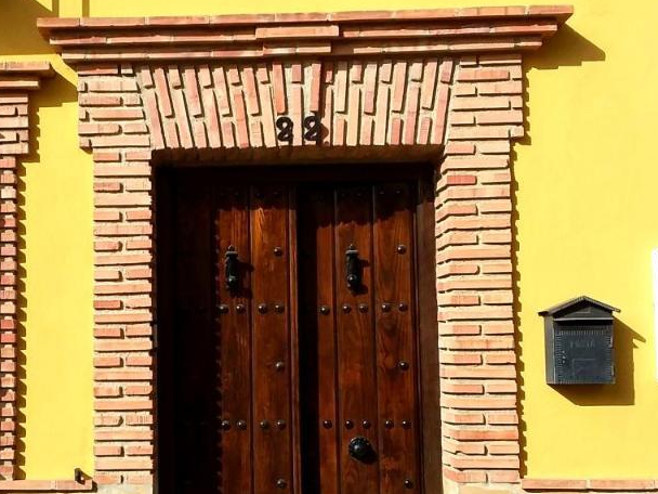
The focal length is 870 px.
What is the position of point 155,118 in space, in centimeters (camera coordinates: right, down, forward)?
(-75, -55, 373)

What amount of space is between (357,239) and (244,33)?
3.40ft

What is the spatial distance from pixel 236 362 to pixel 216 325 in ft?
0.62

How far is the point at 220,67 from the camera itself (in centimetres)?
382

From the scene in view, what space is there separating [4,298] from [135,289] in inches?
22.1

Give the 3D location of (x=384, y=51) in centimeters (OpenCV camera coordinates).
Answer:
(23, -83, 388)

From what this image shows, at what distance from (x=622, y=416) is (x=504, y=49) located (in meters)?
1.62

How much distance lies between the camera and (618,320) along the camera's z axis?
12.6 feet

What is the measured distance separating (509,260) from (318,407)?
3.39ft

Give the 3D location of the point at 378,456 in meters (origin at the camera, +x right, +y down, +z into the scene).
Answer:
(0.22, 0.94, 3.88)

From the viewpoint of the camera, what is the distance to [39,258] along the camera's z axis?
142 inches

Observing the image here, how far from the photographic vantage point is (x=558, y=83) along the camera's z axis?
13.1 feet

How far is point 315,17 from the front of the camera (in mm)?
3810

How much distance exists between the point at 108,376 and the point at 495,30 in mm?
2185

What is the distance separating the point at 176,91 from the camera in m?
3.77

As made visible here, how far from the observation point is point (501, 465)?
12.0 ft

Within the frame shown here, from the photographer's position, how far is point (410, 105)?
387cm

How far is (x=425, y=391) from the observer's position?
155 inches
